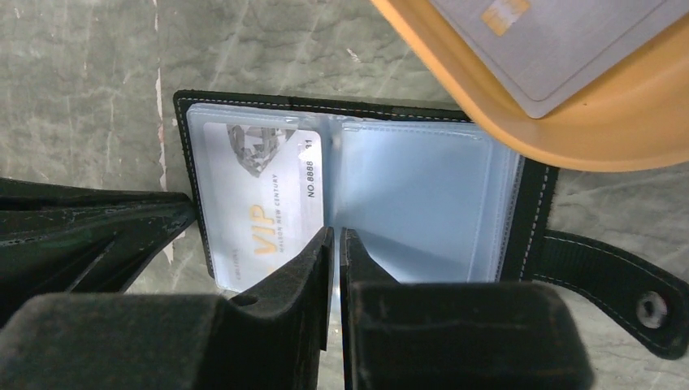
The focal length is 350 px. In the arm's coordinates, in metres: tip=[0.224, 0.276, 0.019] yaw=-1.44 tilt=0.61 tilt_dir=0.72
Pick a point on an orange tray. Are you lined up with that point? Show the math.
Orange tray: at (616, 130)
Going straight down, the gripper lands at: (343, 230)
Error right in the picture ~ 0.087 m
Error up in the picture ~ 0.053 m
Picture right, in the arm's axes = (cos(yaw), sin(yaw)) = (cos(-1.44), sin(-1.44)) = (0.130, -0.991)
Picture up, in the arm's axes = (-sin(yaw), cos(yaw)) = (0.991, 0.130)
Move = error right * picture right + error up * picture up = 0.087 * (0.130, -0.991) + 0.053 * (0.991, 0.130) = (0.064, -0.079) m
New position = tip + move = (0.224, 0.276) + (0.064, -0.079) = (0.288, 0.197) m
Length of the move = sqrt(0.064**2 + (-0.079)**2) = 0.102 m
Lined up (within 0.02 m)? 0.102 >= 0.02, so no
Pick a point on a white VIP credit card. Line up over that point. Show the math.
White VIP credit card: at (262, 203)
Going straight down, the gripper lands at: (343, 230)
Error right in the picture ~ -0.037 m
Error up in the picture ~ 0.010 m
Picture right, in the arm's axes = (cos(yaw), sin(yaw)) = (cos(-1.44), sin(-1.44)) = (0.130, -0.991)
Picture up, in the arm's axes = (-sin(yaw), cos(yaw)) = (0.991, 0.130)
Move = error right * picture right + error up * picture up = -0.037 * (0.130, -0.991) + 0.010 * (0.991, 0.130) = (0.005, 0.038) m
New position = tip + move = (0.224, 0.276) + (0.005, 0.038) = (0.229, 0.314) m
Length of the move = sqrt(0.005**2 + 0.038**2) = 0.038 m
Lined up before the move (within 0.02 m)? 0.038 >= 0.02, so no
